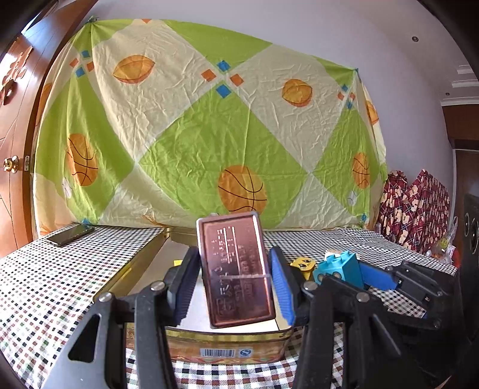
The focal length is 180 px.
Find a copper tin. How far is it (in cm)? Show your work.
Position in the image: (230, 241)
Opposite edges: (202, 274), (268, 264)
Size in pixels = sqrt((268 - 202)^2 + (274 - 264)^2) = 67 px
True size ≈ 4.0 cm
Depth = focal length * true size / size in pixels = 180 * 4.0 / 67 = 10.7 cm
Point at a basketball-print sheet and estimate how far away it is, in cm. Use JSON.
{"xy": [167, 122], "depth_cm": 44.7}
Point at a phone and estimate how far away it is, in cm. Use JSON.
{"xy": [80, 231], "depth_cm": 36.4}
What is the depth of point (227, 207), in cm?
53.0
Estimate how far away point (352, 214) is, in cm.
65.9
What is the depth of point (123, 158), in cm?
44.7
